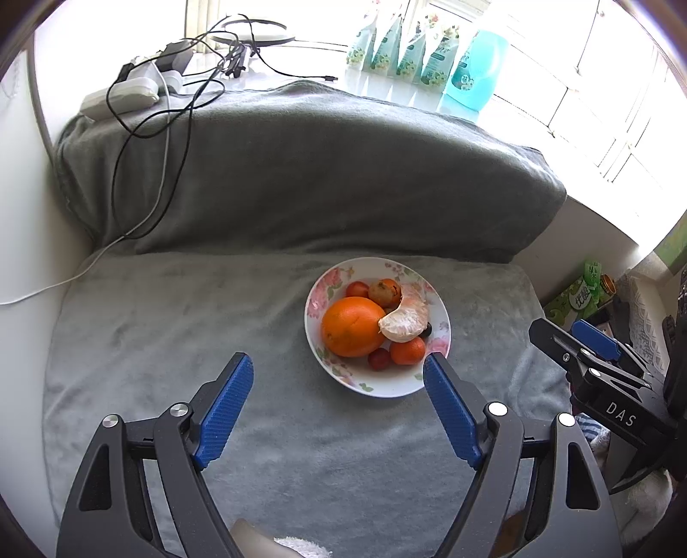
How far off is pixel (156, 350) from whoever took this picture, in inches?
10.1 inches

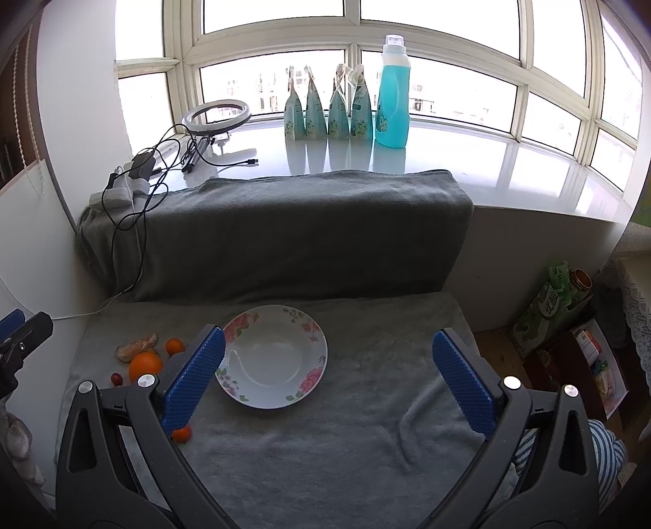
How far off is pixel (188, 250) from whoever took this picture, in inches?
15.8 inches

